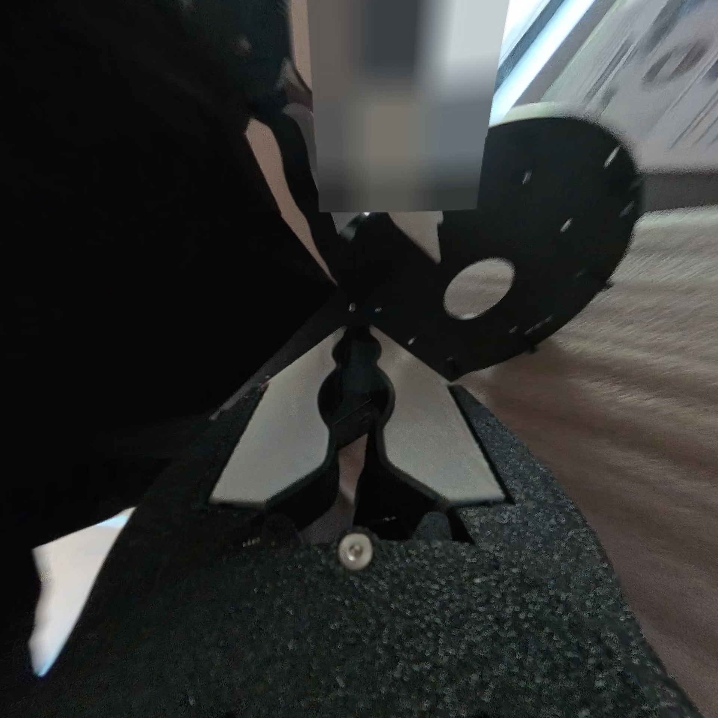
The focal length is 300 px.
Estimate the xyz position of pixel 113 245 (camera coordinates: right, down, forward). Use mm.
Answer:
(-184, -85, 225)

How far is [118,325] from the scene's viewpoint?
0.239 m

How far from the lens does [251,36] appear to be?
118mm

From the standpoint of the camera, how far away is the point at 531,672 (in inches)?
1.55

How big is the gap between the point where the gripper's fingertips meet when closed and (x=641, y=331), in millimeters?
170

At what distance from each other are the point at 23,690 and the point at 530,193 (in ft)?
1.408

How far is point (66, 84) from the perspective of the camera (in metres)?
0.199

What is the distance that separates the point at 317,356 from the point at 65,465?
0.926 feet

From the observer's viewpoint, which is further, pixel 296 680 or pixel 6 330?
pixel 6 330

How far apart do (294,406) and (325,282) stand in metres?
0.276

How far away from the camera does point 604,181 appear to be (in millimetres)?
132

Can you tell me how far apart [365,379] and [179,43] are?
1.006ft

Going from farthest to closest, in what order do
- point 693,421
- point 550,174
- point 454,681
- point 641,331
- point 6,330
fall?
point 6,330
point 641,331
point 693,421
point 550,174
point 454,681

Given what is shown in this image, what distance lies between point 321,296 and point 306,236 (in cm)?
18.7

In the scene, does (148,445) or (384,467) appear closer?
(384,467)

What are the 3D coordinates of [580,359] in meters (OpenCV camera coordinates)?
(0.142, 0.000, 0.194)

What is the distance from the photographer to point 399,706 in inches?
1.46

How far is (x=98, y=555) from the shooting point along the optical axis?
36.15 inches

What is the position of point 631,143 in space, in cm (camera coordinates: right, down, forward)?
(21.3, -16.8, 23.5)

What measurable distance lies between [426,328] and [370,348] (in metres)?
0.073

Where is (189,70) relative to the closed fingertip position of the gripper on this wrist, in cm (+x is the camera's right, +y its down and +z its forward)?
(-13.8, -22.1, 9.4)

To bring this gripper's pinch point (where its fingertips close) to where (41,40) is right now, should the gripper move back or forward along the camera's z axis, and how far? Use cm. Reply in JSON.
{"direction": "forward", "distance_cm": 3.6}

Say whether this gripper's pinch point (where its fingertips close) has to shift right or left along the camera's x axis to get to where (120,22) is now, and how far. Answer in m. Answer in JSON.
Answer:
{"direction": "left", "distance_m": 0.170}

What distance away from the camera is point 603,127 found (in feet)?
0.379

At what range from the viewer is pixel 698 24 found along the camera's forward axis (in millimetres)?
235

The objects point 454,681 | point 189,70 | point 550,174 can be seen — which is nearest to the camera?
point 454,681

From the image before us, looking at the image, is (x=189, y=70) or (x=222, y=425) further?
(x=189, y=70)
